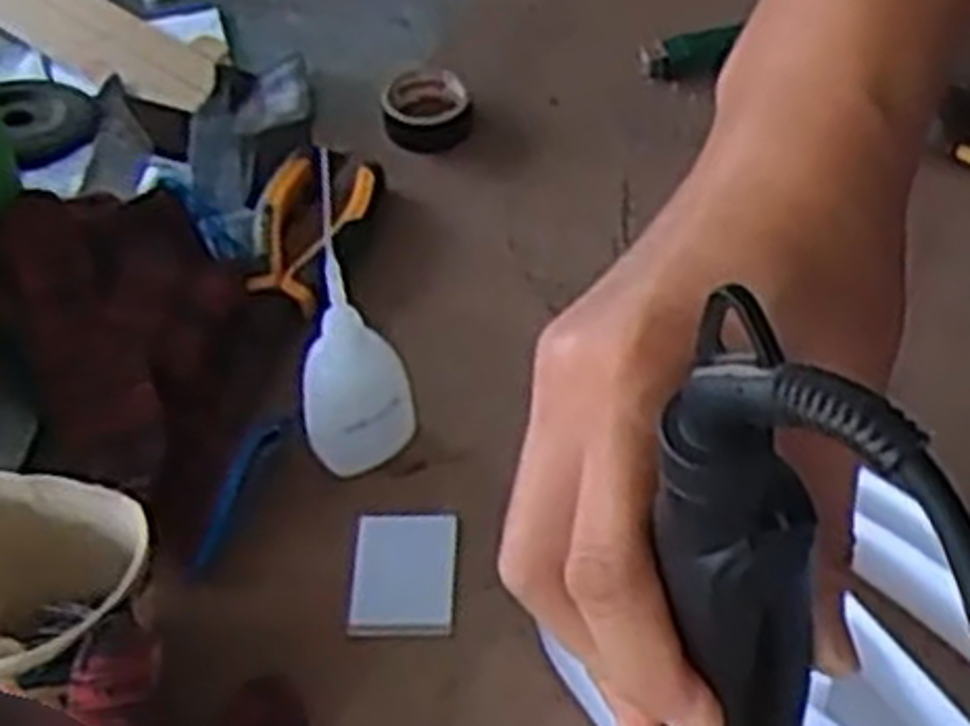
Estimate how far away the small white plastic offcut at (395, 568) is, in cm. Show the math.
Edge pixels: (403, 515), (403, 637)
Physical size across the view ≈ 4.8 cm
Size in pixels = 637 - 515 = 122 px
Focal length ≈ 1440 px
Distance from the camera = focal length × physical size / size in pixels = 1440 × 4.8 / 122 = 56.7 cm
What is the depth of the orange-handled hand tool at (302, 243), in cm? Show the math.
Edge pixels: (341, 153), (256, 294)
Physical size across the view ≈ 7.6 cm
Size in pixels = √((341 - 256)² + (294 - 153)²) = 165 px
Distance from the camera = focal length × physical size / size in pixels = 1440 × 7.6 / 165 = 66.3 cm
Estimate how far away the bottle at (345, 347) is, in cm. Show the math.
Edge pixels: (321, 149), (368, 474)
Physical size across the view ≈ 12.7 cm
Size in pixels = √((368 - 321)² + (474 - 149)²) = 328 px
Distance from the camera = focal length × physical size / size in pixels = 1440 × 12.7 / 328 = 55.8 cm
